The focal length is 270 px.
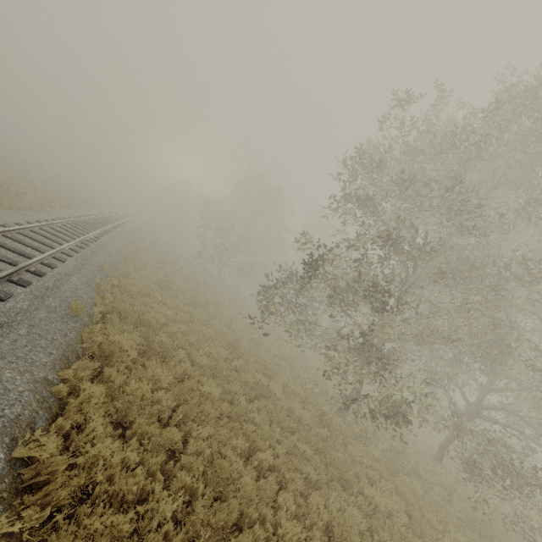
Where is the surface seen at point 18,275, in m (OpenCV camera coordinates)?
(-7.08, 0.13, 7.59)

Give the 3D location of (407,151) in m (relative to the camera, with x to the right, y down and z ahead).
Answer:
(6.06, -5.31, 12.00)

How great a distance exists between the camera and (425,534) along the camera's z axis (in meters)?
7.50

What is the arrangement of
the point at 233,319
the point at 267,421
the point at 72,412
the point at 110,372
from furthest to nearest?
the point at 233,319 → the point at 267,421 → the point at 110,372 → the point at 72,412

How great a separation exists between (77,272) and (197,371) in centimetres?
674

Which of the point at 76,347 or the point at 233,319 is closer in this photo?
the point at 76,347

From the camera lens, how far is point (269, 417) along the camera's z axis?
9.23 meters

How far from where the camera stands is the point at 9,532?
3127 millimetres

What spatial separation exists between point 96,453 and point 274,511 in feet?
13.0

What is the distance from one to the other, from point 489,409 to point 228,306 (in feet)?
57.8

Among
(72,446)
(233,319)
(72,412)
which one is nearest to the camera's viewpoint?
(72,446)

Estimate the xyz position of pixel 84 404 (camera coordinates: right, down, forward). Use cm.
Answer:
(-352, 251, 511)

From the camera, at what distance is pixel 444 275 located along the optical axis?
10609 mm

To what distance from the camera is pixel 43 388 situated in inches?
191

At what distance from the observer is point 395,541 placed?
6559 mm

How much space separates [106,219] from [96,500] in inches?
1221

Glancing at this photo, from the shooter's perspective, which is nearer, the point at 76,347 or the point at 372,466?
the point at 76,347

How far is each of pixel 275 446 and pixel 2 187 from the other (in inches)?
850

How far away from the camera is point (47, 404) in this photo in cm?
478

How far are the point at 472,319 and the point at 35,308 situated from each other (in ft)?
40.7

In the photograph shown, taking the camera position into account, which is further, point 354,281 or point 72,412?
point 354,281
